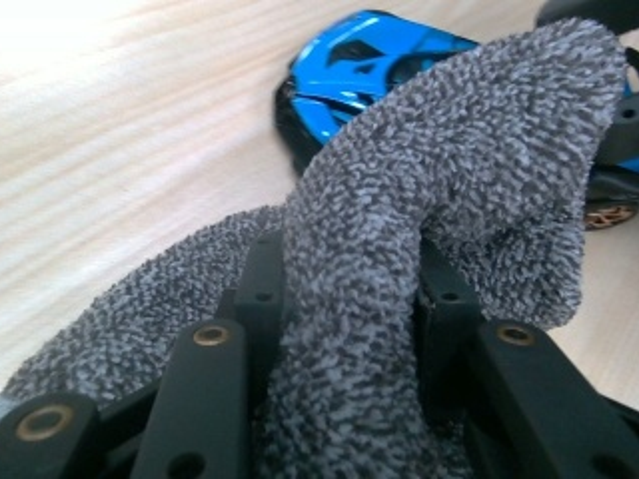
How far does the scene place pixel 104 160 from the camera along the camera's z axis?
0.12 m

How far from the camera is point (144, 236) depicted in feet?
0.39

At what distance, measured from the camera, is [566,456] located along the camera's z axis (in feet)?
0.15

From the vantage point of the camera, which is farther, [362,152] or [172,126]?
[172,126]

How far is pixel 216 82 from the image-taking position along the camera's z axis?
0.481 ft

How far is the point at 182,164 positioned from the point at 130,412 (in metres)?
0.09

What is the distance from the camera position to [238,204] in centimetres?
13.0

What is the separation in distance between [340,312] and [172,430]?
2.7 cm

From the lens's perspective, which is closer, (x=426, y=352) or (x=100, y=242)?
(x=426, y=352)

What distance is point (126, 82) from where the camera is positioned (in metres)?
0.14

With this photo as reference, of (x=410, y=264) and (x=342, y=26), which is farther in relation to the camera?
(x=342, y=26)

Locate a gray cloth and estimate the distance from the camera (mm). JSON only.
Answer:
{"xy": [434, 200], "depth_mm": 75}

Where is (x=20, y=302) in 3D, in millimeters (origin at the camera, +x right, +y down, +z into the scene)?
(-72, 15, 101)

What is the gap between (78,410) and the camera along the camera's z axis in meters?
0.05

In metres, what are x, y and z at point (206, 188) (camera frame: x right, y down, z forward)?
(-0.034, -0.015, 0.129)

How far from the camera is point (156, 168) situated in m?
0.13

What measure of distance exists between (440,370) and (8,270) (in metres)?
0.10

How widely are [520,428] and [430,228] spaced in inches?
1.53
